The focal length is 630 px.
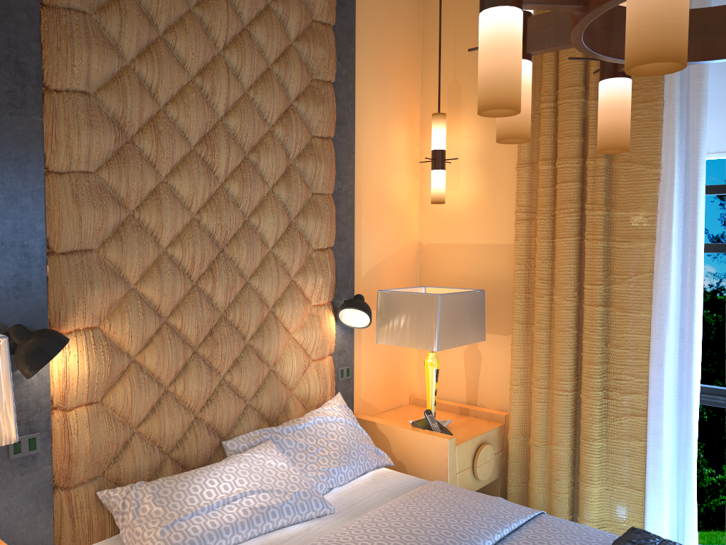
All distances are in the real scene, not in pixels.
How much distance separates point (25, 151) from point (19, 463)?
1103 mm

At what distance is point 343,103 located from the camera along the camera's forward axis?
3444mm

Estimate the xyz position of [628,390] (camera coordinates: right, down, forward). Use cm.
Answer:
(134, 53, 317)

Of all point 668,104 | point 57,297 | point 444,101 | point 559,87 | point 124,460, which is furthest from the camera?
point 444,101

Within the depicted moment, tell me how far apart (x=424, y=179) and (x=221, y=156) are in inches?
65.4

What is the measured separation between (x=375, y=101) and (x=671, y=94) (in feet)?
5.23

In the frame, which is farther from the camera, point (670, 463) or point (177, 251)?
point (670, 463)

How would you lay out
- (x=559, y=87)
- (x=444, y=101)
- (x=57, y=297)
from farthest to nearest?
(x=444, y=101), (x=559, y=87), (x=57, y=297)

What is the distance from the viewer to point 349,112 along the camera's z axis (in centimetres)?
349

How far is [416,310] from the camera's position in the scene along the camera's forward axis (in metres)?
3.33

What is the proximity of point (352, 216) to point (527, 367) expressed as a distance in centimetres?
130

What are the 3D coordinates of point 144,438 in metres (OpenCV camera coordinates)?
(-0.90, 0.63, 2.60)

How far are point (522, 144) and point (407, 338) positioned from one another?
4.03 feet

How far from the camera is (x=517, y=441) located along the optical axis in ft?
11.6

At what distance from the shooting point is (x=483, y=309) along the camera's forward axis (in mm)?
3584

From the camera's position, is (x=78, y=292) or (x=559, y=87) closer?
(x=78, y=292)

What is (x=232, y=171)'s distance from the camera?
288 cm

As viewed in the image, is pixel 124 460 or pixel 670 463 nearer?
pixel 124 460

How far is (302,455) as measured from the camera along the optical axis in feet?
9.72

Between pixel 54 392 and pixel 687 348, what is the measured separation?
9.19ft

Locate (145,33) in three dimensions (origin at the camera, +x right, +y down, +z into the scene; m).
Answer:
(-0.86, -1.00, 2.49)

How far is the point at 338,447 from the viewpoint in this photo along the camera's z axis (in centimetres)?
305

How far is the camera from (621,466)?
127 inches
